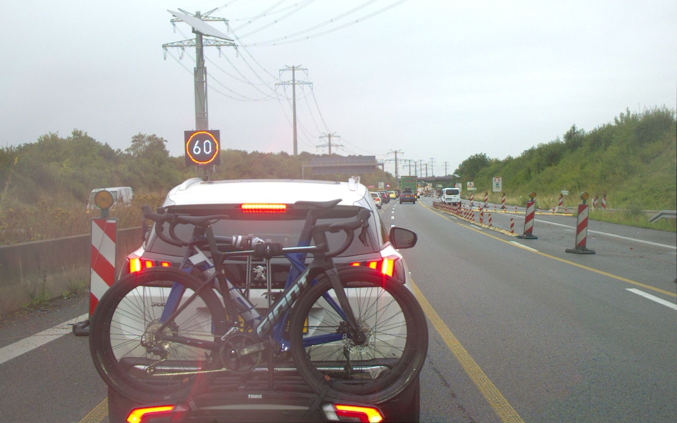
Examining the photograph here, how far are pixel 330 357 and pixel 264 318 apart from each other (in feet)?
1.37

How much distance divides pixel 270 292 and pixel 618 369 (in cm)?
490

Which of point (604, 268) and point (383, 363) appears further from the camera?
point (604, 268)

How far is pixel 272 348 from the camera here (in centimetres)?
591

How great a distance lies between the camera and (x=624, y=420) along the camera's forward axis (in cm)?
802

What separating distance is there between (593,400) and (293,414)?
12.0 ft

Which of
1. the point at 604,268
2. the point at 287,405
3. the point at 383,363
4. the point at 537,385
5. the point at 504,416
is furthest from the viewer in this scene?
the point at 604,268

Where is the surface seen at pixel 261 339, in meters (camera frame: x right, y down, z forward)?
(-0.39, 0.70, 6.41)

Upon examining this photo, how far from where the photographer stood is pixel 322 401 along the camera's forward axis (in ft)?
19.0

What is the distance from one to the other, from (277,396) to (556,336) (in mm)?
7422

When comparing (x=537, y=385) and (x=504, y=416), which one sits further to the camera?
(x=537, y=385)

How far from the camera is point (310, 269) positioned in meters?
6.11

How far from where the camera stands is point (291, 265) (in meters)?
5.96

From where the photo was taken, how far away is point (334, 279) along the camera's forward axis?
594 centimetres

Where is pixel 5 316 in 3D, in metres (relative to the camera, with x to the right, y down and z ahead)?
(-3.68, 1.20, 13.43)

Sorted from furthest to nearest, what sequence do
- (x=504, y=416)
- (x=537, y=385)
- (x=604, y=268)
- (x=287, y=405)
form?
1. (x=604, y=268)
2. (x=537, y=385)
3. (x=504, y=416)
4. (x=287, y=405)

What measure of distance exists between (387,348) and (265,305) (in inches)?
27.4

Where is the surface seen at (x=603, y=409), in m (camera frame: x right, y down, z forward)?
(1.86, 1.41, 8.44)

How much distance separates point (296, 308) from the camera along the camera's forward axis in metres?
5.83

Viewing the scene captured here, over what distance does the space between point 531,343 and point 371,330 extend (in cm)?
608

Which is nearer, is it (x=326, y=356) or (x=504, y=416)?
(x=326, y=356)

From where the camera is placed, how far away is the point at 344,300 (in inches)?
234

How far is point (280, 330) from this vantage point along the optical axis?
231 inches
